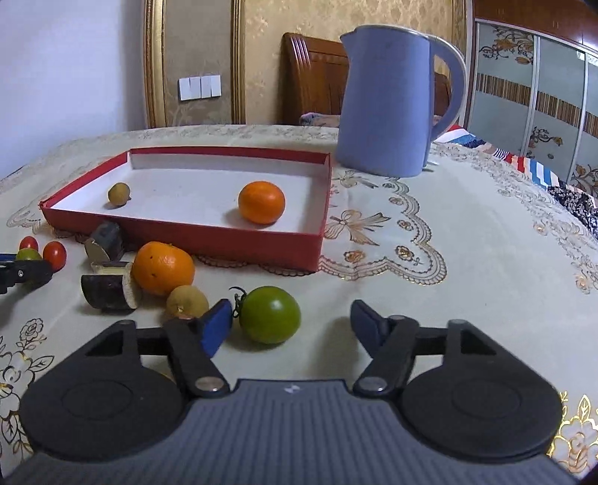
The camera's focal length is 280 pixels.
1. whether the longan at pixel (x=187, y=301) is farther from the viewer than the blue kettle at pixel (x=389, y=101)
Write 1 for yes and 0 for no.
0
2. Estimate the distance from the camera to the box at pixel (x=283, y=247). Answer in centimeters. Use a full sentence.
Along the camera's viewing axis, the box at pixel (x=283, y=247) is 19.6 centimeters out.
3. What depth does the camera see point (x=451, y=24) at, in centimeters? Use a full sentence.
In this image, the depth of point (x=451, y=24) is roughly 170.9 centimeters.
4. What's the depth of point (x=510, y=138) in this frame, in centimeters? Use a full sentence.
From the lens, point (x=510, y=138) is about 235.1 centimeters away.
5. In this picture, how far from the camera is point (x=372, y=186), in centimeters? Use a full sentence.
The camera is separated from point (x=372, y=186) by 34.8 centimeters.
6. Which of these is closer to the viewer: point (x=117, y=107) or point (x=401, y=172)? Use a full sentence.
Between point (x=117, y=107) and point (x=401, y=172), the lens is nearest to point (x=401, y=172).
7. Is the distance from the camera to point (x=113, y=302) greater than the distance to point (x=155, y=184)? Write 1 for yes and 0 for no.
0
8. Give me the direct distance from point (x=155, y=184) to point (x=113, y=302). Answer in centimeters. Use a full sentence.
Measured in 3D, the distance from point (x=155, y=184) to point (x=113, y=302) is 22.6 centimeters.
